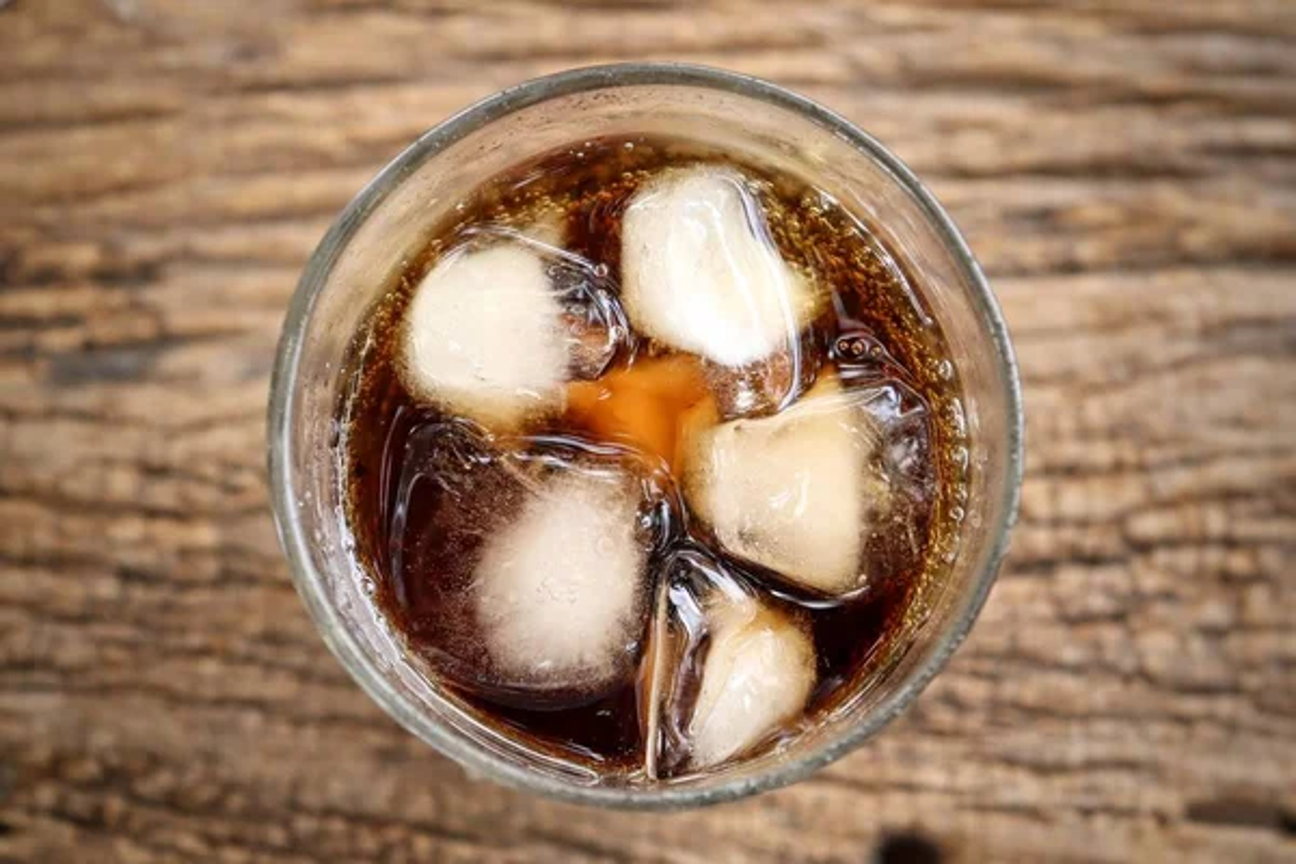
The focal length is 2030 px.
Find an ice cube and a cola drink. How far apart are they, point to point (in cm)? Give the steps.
Ice cube: pixel (523, 560), depth: about 23.0 cm
Cola drink: pixel (651, 454), depth: about 23.4 cm
Gap in the image plane: about 1.9 cm
Depth gap = 23.4 - 23.0 = 0.4 cm
Distance = sqrt(gap in the image plane^2 + depth gap^2) = sqrt(1.9^2 + 0.4^2) = 1.9 cm
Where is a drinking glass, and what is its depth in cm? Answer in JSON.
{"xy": [411, 225], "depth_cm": 22.9}
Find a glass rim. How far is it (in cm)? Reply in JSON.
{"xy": [288, 381], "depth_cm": 21.2}
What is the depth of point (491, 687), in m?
0.23
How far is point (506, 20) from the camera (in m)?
0.28
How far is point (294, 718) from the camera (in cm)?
27.1
